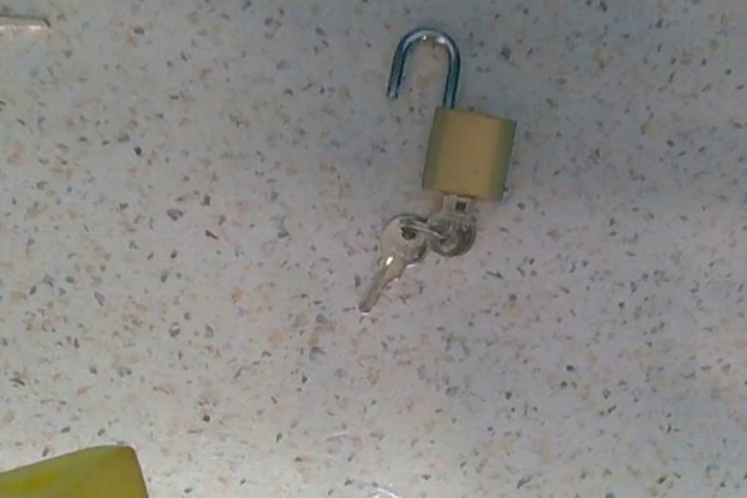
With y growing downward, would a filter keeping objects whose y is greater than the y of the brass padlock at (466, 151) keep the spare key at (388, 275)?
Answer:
yes
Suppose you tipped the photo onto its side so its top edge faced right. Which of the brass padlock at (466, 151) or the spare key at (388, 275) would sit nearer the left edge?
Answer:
the spare key
